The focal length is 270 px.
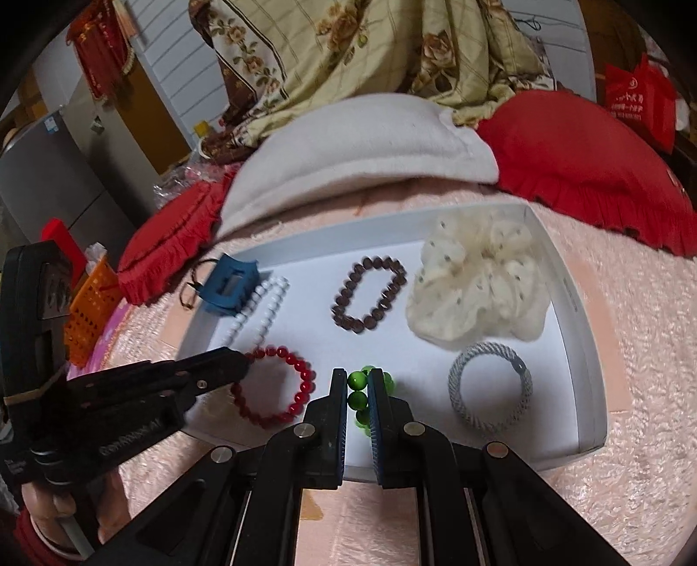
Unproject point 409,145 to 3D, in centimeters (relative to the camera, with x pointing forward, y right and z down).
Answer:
(25.3, 6.5, -18.1)

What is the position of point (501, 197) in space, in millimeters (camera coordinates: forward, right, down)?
(254, 172, -128)

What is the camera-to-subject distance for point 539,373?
143mm

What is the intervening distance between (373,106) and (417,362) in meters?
0.332

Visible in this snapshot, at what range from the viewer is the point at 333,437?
0.078 meters

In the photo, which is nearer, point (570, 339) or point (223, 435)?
point (570, 339)

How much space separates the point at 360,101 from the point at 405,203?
0.196 m

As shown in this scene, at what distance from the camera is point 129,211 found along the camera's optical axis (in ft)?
4.067

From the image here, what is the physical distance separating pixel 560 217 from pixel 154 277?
1.900 feet

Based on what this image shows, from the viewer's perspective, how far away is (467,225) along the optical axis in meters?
0.199

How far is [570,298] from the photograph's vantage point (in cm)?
14.0

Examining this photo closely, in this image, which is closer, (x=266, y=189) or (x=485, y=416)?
(x=485, y=416)

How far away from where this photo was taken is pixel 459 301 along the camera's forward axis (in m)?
0.162

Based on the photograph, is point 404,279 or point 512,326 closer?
point 512,326

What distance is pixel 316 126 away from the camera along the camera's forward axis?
0.309 meters

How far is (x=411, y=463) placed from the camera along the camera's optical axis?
6.7 centimetres

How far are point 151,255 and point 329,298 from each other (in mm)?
347

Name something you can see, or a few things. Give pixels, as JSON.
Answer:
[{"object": "orange basket", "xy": [89, 314]}, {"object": "grey hair tie", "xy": [490, 385]}, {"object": "green bead bracelet", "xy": [358, 398]}]
